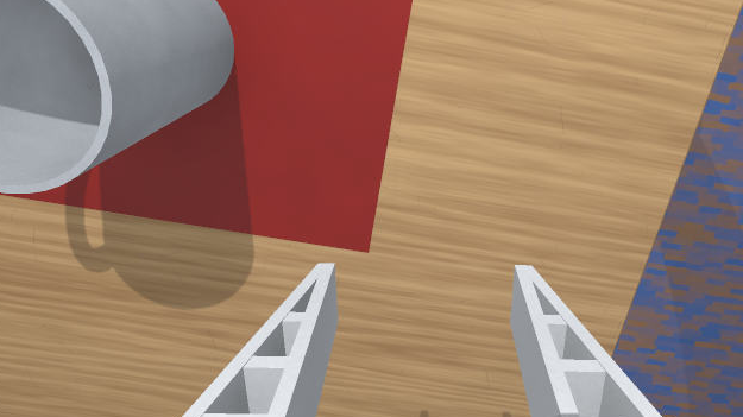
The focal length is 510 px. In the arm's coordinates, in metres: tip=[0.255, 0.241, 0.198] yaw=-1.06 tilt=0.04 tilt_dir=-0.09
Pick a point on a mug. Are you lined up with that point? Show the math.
Mug: pixel (41, 76)
Spot straight below the gripper: (418, 102)
Offset right in the image ≈ -0.166 m
Offset up in the image ≈ 0.023 m
Image right, in the arm's axes = (cos(yaw), sin(yaw)) = (cos(-1.06), sin(-1.06)) = (0.489, -0.872)
Image up, in the arm's axes = (-sin(yaw), cos(yaw)) = (0.872, 0.489)
Move = offset right × image right + offset up × image up = -0.166 × (0.489, -0.872) + 0.023 × (0.872, 0.489) = (-0.061, 0.156) m
Target = tip + move = (0.255, 0.241) + (-0.061, 0.156) = (0.194, 0.397) m
Distance to move = √((-0.061)² + 0.156²) = 0.168 m
Lined up (within 0.02 m)? 0.168 ≥ 0.02, so no
